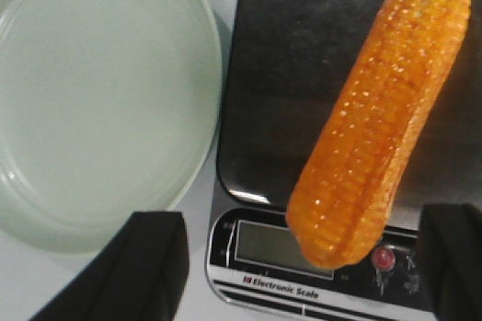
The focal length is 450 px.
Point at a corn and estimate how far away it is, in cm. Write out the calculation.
Position in the image: (340, 202)
Edges: (341, 90), (423, 127)
Size in pixels = √((423 - 341)² + (127 - 90)²) = 90 px
Physical size ≈ 3.5 cm
Distance from the camera = focal length · physical size / size in pixels = 450 · 3.5 / 90 = 17.5 cm
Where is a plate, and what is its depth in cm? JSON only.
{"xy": [111, 68], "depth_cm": 29.0}
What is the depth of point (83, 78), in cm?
29.5
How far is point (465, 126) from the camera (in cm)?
20.4
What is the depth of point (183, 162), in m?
0.268
